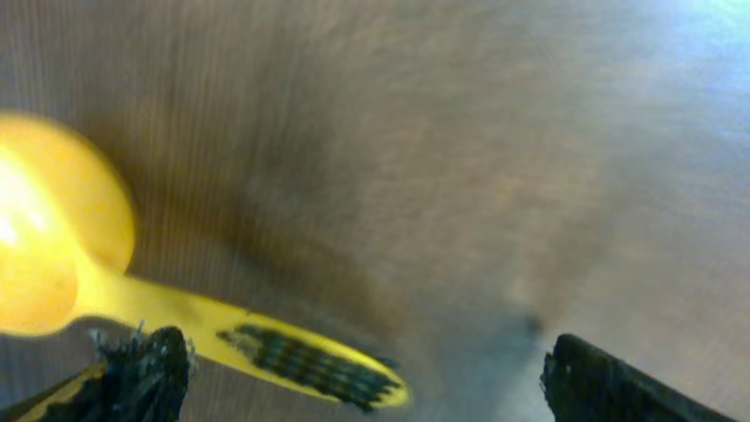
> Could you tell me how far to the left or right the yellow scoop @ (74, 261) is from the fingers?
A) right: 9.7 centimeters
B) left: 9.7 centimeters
B
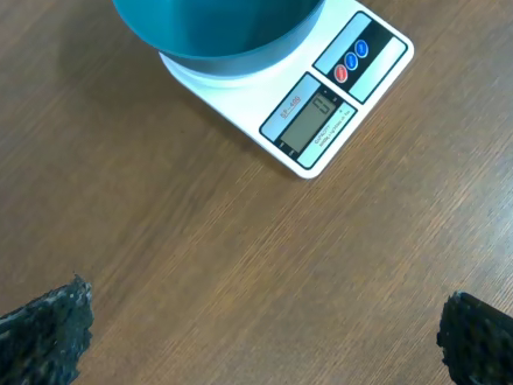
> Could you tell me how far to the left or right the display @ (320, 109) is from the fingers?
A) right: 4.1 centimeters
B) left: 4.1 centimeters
A
